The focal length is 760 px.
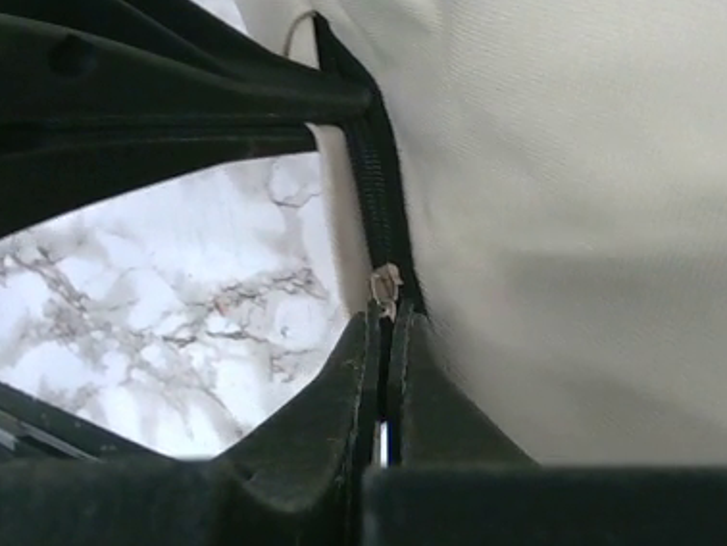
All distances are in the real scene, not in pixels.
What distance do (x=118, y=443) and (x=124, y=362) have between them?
51 millimetres

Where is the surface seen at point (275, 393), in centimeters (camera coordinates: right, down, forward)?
(-4.2, 5.8, 37.5)

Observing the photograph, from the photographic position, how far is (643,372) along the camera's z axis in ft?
0.488

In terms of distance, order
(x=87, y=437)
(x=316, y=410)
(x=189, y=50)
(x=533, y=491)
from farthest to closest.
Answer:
(x=87, y=437) > (x=189, y=50) > (x=316, y=410) > (x=533, y=491)

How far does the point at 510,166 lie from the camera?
0.157 m

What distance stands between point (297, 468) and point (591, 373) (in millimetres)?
96

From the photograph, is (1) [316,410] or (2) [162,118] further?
(2) [162,118]

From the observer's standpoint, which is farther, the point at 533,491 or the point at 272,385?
the point at 272,385

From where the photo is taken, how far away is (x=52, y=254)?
51.6 cm

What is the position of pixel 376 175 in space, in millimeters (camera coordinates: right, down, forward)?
(3, -23, 181)

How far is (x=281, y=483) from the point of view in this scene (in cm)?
7.2

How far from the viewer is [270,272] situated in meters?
0.372

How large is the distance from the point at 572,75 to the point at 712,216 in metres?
0.038

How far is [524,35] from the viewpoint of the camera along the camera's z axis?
148mm

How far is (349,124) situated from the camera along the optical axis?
0.189m

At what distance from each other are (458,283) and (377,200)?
2.8 cm

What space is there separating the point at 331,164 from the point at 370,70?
2.6 cm

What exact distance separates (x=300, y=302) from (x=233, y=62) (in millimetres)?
183

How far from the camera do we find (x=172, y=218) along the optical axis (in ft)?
1.390

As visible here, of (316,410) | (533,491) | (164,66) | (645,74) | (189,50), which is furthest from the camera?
(189,50)

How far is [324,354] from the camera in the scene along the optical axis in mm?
351

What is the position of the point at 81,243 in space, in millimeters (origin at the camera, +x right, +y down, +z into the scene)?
(-177, -19, 490)

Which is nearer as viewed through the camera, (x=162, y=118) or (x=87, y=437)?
(x=162, y=118)
